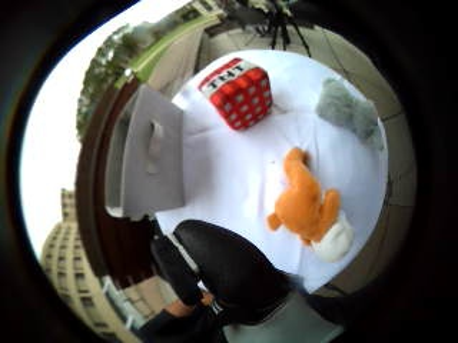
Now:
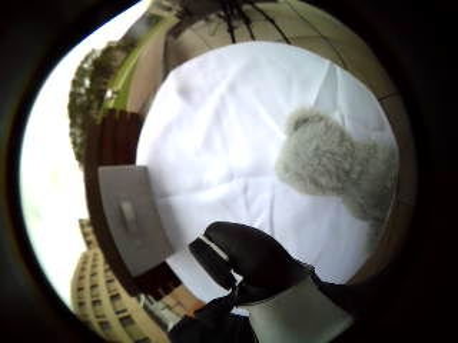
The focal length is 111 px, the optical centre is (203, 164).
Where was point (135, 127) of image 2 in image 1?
hidden
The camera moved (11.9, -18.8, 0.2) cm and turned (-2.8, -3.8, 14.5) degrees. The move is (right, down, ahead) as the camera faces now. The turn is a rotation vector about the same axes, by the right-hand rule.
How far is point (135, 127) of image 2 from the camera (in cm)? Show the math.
Match in image 1: hidden, so can't triangulate
Estimated depth ≈ 128.0 cm
